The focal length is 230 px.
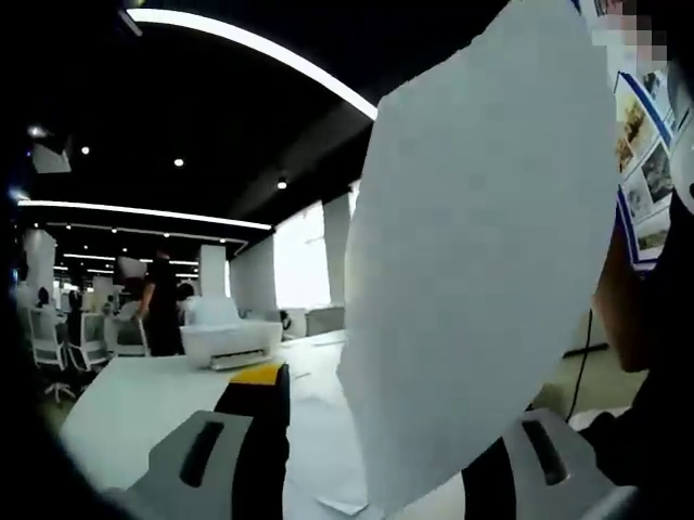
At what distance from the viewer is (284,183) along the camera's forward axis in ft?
9.406

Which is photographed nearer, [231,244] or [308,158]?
[308,158]

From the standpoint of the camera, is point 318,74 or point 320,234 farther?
point 320,234

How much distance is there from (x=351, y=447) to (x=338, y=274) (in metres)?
3.224

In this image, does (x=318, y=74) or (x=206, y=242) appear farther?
(x=206, y=242)

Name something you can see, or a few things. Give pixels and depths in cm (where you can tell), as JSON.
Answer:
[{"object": "large white paper sheet", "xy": [488, 249]}, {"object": "white table", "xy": [141, 401]}, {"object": "white printer", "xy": [231, 338], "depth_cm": 71.8}]

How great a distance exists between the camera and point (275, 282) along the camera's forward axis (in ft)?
15.252

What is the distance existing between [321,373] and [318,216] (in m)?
3.539

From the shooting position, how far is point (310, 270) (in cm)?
393.1

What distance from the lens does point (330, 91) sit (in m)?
1.804

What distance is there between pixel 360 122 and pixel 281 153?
1.113m

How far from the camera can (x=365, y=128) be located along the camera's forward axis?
245.1cm

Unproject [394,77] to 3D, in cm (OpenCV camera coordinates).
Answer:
(25.1, -175.7, 166.8)

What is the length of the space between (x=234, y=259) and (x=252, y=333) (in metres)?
6.645

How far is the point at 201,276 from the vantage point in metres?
4.493

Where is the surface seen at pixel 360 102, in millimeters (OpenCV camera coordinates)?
(-64, -1326, 1589)

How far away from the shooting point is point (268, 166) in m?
2.840

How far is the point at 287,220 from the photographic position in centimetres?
443.2
